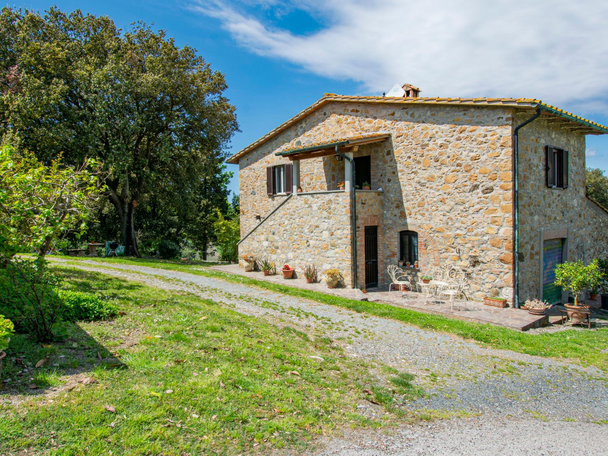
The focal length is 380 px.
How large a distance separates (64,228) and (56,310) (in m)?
1.33

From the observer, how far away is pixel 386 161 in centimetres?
1507

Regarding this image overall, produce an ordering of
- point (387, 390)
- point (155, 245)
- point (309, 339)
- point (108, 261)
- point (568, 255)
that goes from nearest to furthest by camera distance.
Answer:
point (387, 390), point (309, 339), point (568, 255), point (108, 261), point (155, 245)

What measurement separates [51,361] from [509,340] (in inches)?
357

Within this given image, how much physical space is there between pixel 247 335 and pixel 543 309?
8884mm

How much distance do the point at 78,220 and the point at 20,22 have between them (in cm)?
2087

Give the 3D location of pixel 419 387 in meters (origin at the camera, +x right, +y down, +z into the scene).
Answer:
(1.86, 2.57, 6.13)

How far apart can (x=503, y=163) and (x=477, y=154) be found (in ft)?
2.96

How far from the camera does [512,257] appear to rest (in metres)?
11.8

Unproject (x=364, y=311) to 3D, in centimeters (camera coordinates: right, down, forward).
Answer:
(170, 236, 1075)

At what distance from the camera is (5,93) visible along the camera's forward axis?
2004 centimetres

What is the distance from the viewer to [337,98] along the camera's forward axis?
16.3 meters

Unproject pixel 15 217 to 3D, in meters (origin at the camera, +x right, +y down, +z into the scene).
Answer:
(-4.33, -0.15, 5.66)

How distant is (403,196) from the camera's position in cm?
1458

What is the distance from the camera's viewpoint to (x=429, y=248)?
13.8 m

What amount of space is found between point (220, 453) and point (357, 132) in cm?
1399

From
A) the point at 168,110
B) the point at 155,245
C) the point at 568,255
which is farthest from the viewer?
the point at 155,245

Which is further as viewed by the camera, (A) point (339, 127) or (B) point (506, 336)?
(A) point (339, 127)

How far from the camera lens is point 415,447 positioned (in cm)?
439

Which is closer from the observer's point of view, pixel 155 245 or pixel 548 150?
pixel 548 150

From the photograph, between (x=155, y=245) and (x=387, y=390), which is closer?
(x=387, y=390)

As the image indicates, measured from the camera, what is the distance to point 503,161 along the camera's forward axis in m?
11.9

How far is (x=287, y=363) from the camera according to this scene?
6.36 meters
